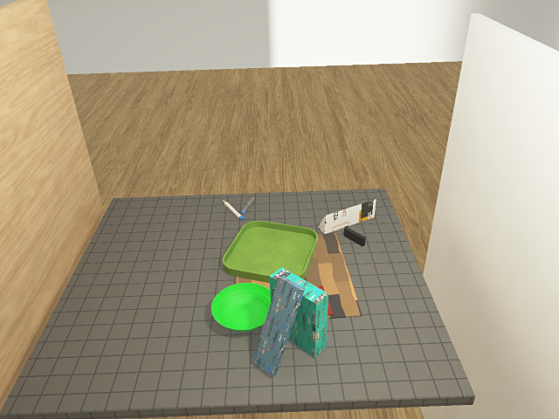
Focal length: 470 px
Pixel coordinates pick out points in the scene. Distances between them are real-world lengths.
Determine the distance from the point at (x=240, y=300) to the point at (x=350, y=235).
around 34.3 cm
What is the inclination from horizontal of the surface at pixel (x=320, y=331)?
around 90 deg
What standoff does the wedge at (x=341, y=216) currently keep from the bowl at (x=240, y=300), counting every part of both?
around 27.1 cm
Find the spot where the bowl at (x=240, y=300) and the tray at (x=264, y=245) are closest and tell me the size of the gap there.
around 4.3 cm
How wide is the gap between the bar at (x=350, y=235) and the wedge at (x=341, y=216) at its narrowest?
around 2.5 cm
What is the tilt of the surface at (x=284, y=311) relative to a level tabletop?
around 62 deg
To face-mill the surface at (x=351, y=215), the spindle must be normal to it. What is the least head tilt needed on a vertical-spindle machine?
around 90 deg
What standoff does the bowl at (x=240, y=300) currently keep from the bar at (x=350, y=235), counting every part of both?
around 29.2 cm
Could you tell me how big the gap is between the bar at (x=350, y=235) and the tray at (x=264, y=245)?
around 7.3 cm
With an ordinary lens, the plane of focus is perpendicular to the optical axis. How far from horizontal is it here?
around 57 deg
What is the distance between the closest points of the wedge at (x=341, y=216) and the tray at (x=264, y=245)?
around 3.0 cm
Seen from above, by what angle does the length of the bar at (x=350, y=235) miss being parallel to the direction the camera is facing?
around 41 deg
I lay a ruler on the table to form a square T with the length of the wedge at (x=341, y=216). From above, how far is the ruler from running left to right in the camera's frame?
around 63 deg
